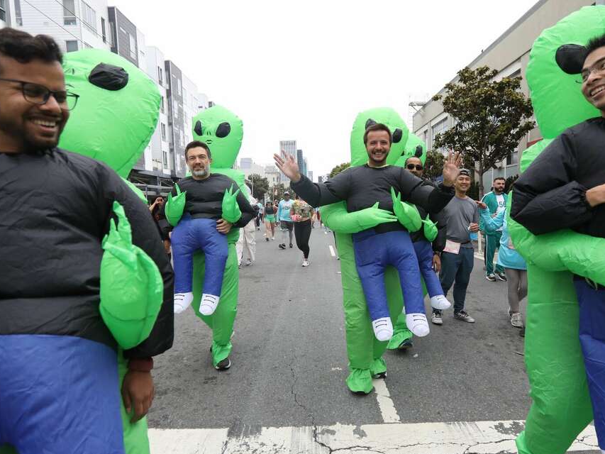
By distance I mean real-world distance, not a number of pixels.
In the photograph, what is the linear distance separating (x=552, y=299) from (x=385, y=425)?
5.12 ft

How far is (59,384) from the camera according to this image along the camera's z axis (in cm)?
122

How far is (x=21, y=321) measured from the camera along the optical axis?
1.24 metres

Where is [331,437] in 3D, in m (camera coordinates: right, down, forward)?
(0.19, 1.38, 2.77)

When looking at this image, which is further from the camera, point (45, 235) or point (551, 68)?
point (551, 68)

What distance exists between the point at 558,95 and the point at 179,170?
48502mm

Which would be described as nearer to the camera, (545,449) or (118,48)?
(545,449)

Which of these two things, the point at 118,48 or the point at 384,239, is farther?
the point at 118,48

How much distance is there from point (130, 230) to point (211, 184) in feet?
9.52

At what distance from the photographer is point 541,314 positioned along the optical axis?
1938mm

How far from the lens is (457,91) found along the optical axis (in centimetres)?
1519

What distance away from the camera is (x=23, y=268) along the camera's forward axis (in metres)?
1.28

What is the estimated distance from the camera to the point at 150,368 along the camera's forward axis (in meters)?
1.61

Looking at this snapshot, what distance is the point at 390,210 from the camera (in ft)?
10.8

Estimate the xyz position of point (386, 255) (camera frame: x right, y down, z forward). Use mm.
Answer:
(645, 220, 3230)

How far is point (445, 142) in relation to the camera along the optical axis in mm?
15875

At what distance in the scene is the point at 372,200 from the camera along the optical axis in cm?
330

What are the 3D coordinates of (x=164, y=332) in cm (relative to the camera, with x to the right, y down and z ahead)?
(-49, 38, 158)

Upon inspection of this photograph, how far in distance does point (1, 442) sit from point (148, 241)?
71 centimetres

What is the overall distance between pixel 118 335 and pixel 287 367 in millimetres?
2901

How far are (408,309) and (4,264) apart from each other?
2560mm

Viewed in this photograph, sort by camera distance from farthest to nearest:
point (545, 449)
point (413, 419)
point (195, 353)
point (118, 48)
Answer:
point (118, 48), point (195, 353), point (413, 419), point (545, 449)

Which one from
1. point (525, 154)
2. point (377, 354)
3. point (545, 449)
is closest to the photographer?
point (545, 449)
